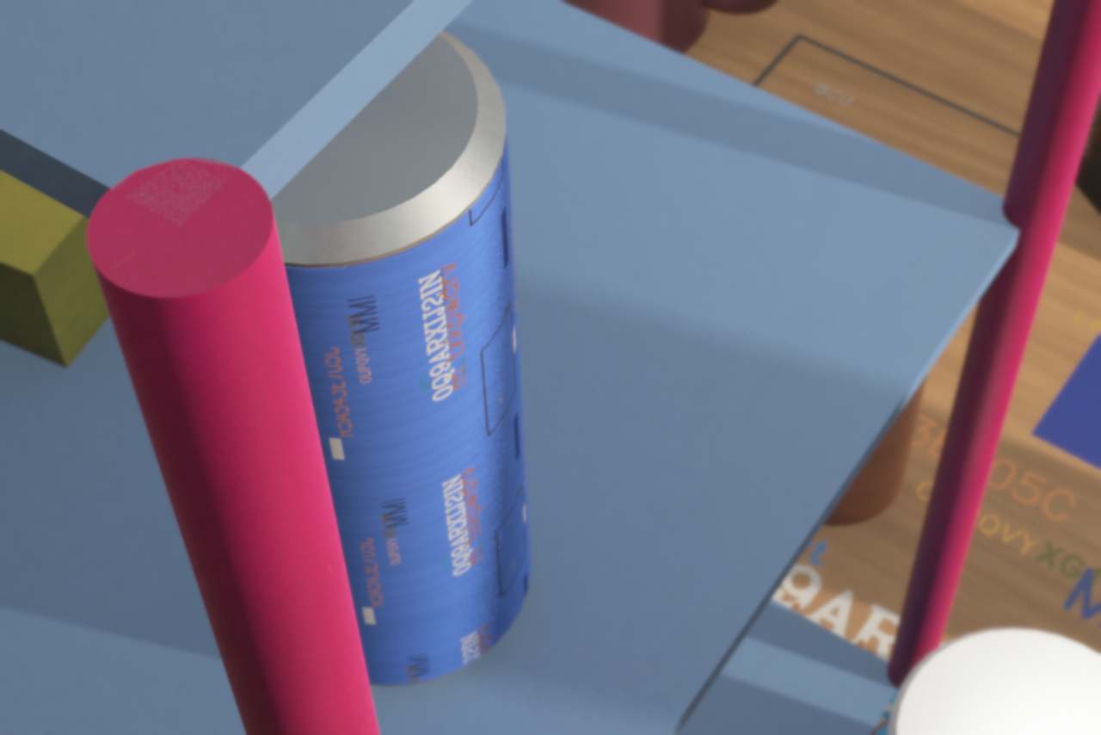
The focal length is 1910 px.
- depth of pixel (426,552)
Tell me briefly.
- Relative to the camera, pixel (426,552) sits at a depth of 13.2 inches.
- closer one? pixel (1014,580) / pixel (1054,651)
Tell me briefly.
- Between pixel (1014,580) and pixel (1054,651), the one more in the foreground is pixel (1054,651).
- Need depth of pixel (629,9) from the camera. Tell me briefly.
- Relative to the camera, pixel (629,9) sits at a depth of 30.5 inches.
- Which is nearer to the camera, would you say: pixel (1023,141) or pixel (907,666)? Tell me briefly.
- Between pixel (1023,141) and pixel (907,666), the one closer to the camera is pixel (1023,141).
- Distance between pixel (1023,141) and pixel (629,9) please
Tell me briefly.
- The real-world distance between pixel (1023,141) and pixel (629,9) is approximately 14.6 inches.
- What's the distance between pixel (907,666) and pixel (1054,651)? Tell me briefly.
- The distance of pixel (907,666) from pixel (1054,651) is about 3.5 inches.
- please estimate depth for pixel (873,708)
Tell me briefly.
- Along the camera's viewing axis, pixel (873,708) is 24.3 inches out.
